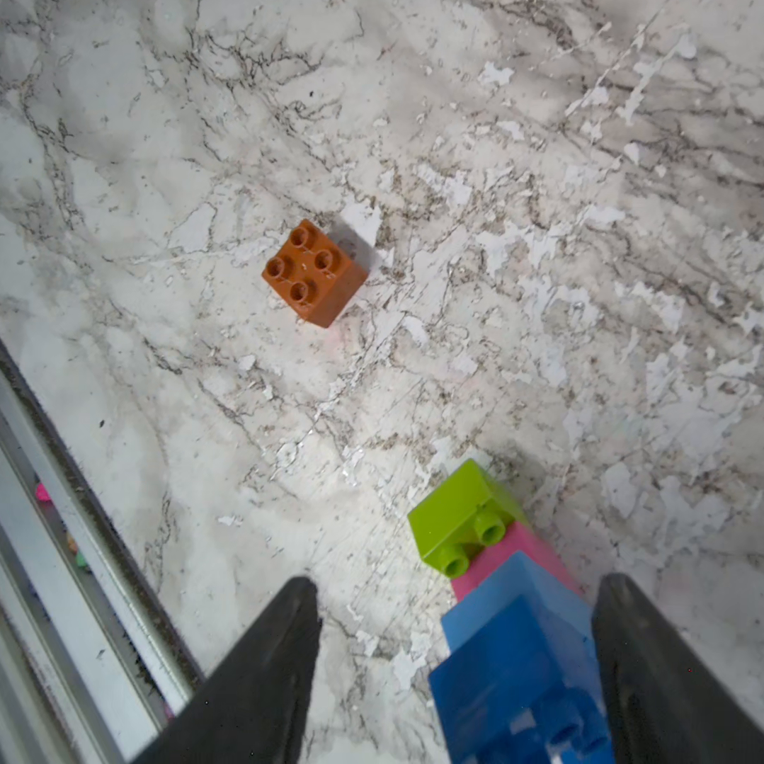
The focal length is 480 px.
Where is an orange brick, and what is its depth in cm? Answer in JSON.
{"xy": [316, 272], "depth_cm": 20.6}
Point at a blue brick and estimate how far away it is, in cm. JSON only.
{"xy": [519, 658], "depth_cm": 11.0}
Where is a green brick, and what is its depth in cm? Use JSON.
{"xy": [463, 503], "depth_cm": 16.2}
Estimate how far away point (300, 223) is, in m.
0.21
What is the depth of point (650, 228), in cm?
19.5
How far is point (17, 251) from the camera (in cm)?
27.8
